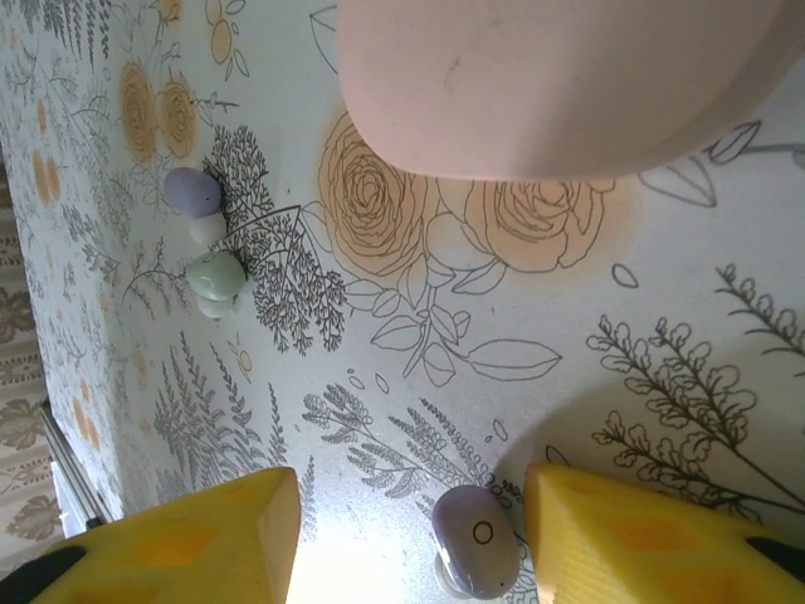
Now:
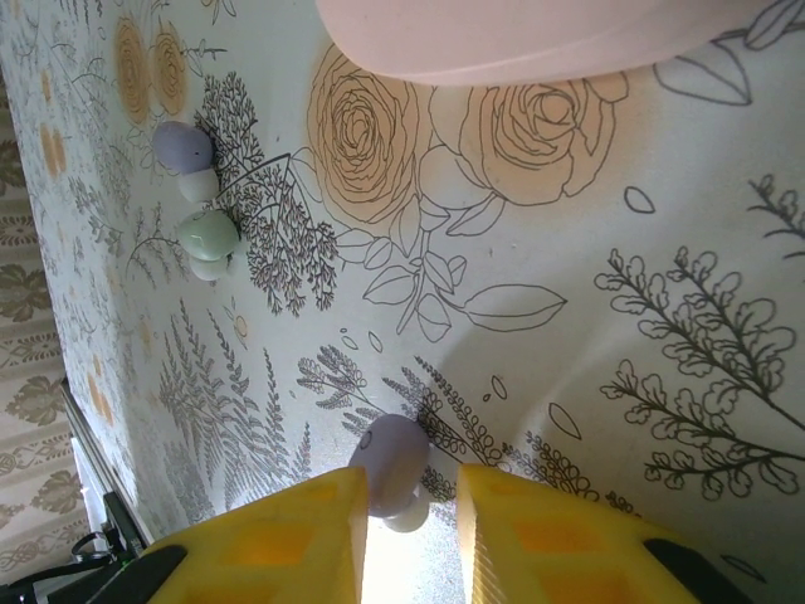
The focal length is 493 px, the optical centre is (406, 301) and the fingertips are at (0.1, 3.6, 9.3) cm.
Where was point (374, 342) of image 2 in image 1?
[380, 384]
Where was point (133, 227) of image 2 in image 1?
[133, 258]
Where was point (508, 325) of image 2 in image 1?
[509, 375]
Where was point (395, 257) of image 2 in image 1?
[403, 308]
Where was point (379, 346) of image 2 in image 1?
[385, 387]
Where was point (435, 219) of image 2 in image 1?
[442, 277]
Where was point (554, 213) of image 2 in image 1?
[550, 281]
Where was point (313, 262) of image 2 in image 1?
[321, 306]
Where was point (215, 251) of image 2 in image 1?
[224, 291]
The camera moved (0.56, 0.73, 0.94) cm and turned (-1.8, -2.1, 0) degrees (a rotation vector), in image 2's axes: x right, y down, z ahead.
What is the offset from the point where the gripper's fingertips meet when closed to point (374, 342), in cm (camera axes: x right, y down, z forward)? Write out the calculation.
In image 1: (380, 384)
Lens distortion: small
Without the rotation = (380, 384) rotated by (1.8, 2.1, 0) degrees = (398, 368)
Shift in y = 368 − 342 = 26 px
Pixels from centre = 368 − 301 = 67 px
Depth = (focal length × move down − pixels from centre × move ahead) / shift = (493 × 0.73 − 67 × 0.94) / 26 = (359.89 − 62.98) / 26 = 296.91 / 26 = 11.4 cm
Right of the camera = (x − centre x) × depth / focal length = (374 − 406) × 11.4 / 493 = -0.7 cm
Down from the camera = (y − centre y) × depth / focal length = (342 − 301) × 11.4 / 493 = 0.9 cm
From the fingertips = (right, down, depth) − fingertips = (-0.7, 0.9, 11.4) − (0.1, 3.6, 9.3) = (-0.8, -2.7, 2.1) cm
Between the fingers? no
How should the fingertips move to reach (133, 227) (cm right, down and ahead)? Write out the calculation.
In image 1: (133, 258)
Lens distortion: small
Without the rotation = (133, 258) rotated by (1.8, 2.1, 0) degrees = (155, 243)
Shift in x = 155 − 133 = 22 px
Pixels from centre = 155 − 406 = -251 px
Depth = (focal length × move right − pixels from centre × move ahead) / shift = (493 × 0.56 − (-251) × 0.94) / 22 = (276.08 − (-235.94)) / 22 = 512.02 / 22 = 23.3 cm
Right of the camera = (x − centre x) × depth / focal length = (133 − 406) × 23.3 / 493 = -12.9 cm
Down from the camera = (y − centre y) × depth / focal length = (227 − 301) × 23.3 / 493 = -3.5 cm
From the fingertips = (right, down, depth) − fingertips = (-12.9, -3.5, 23.3) − (0.1, 3.6, 9.3) = (-13.0, -7.1, 14.0) cm
Between the fingers? no
